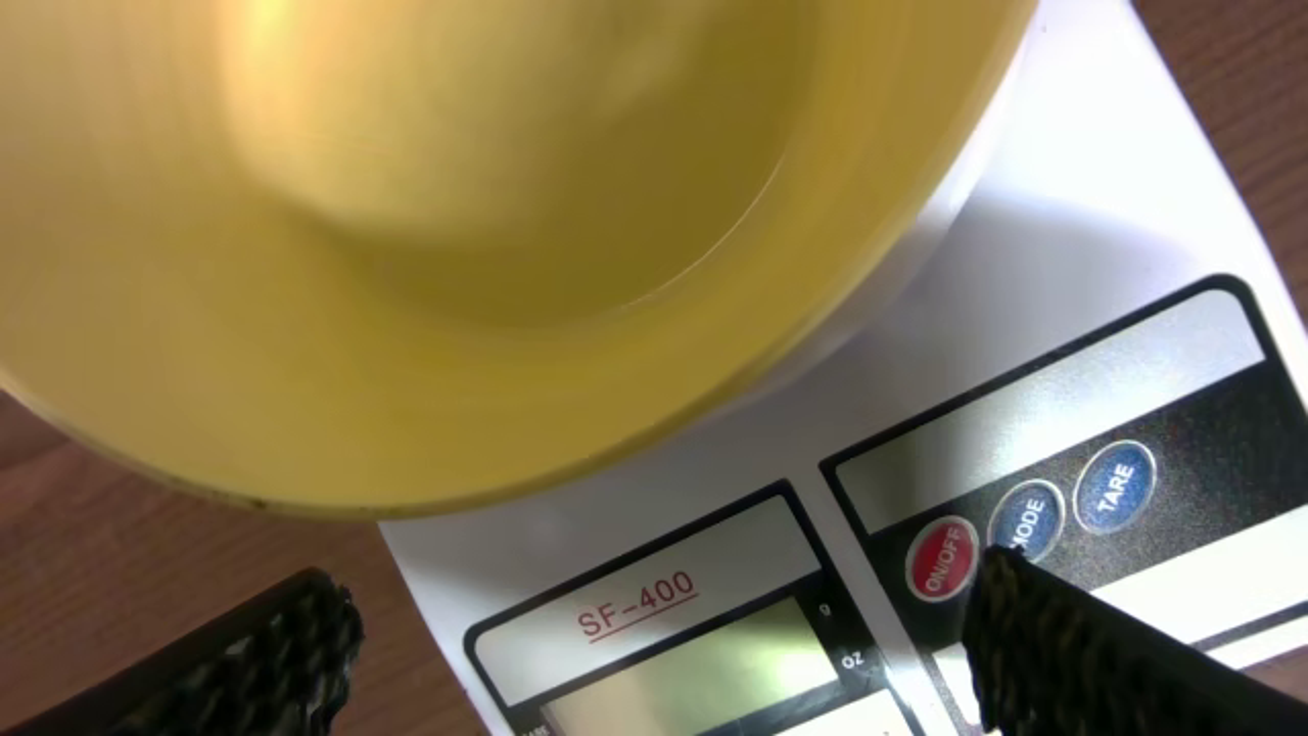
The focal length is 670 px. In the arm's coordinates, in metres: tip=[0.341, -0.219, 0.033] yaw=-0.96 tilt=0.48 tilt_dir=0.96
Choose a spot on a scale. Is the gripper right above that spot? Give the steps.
Scale: at (716, 591)
Where the gripper would land: (675, 560)
Offset right in the picture: about 0.007 m
Offset up in the picture: about -0.005 m
Picture right, in the arm's axes = (cos(yaw), sin(yaw)) = (cos(-0.96), sin(-0.96)) = (0.574, -0.819)
Picture up, in the arm's axes = (-sin(yaw), cos(yaw)) = (0.819, 0.574)
Move = offset right * picture right + offset up * picture up = 0.007 * (0.574, -0.819) + (-0.005) * (0.819, 0.574) = (0.000, -0.009) m
New position = tip + move = (0.341, -0.219) + (0.000, -0.009) = (0.341, -0.228) m
Length of the move = sqrt(0.000^2 + (-0.009)^2) = 0.009 m
Lined up (within 0.02 m)? 0.009 < 0.02, so yes
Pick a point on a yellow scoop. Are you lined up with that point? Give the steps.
Yellow scoop: at (424, 236)
Where the gripper would land: (675, 560)
Offset right in the picture: about -0.035 m
Offset up in the picture: about 0.053 m
Picture right, in the arm's axes = (cos(yaw), sin(yaw)) = (cos(-0.96), sin(-0.96)) = (0.574, -0.819)
Picture up, in the arm's axes = (-sin(yaw), cos(yaw)) = (0.819, 0.574)
Move = offset right * picture right + offset up * picture up = -0.035 * (0.574, -0.819) + 0.053 * (0.819, 0.574) = (0.023, 0.059) m
New position = tip + move = (0.341, -0.219) + (0.023, 0.059) = (0.364, -0.160) m
Length of the move = sqrt(0.023^2 + 0.059^2) = 0.063 m
Lined up (within 0.02 m)? 0.063 >= 0.02, so no
